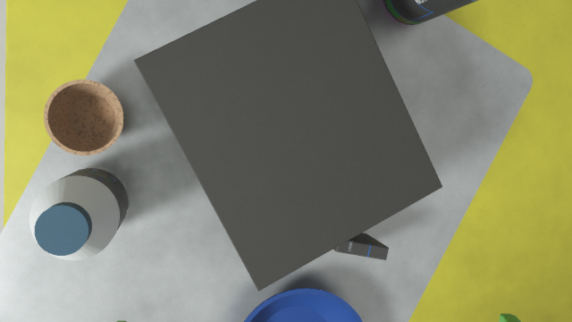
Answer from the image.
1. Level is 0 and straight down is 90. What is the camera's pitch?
78°
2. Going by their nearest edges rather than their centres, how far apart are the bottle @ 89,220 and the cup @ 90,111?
0.01 meters
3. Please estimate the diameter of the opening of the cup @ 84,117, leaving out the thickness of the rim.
0.05 meters
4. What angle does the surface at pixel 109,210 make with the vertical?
31°
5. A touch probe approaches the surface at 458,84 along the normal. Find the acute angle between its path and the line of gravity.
0°
